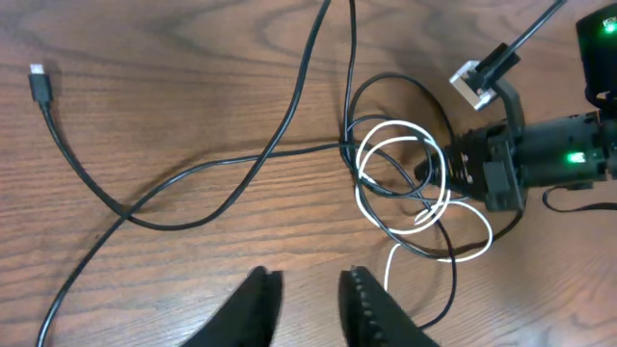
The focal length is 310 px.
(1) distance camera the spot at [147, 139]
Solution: That's 27.4 cm.
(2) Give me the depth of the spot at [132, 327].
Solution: I'd estimate 24.9 cm.
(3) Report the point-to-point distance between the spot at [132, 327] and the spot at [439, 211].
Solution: approx 34.4 cm
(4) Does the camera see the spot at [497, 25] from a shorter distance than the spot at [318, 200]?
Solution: No.
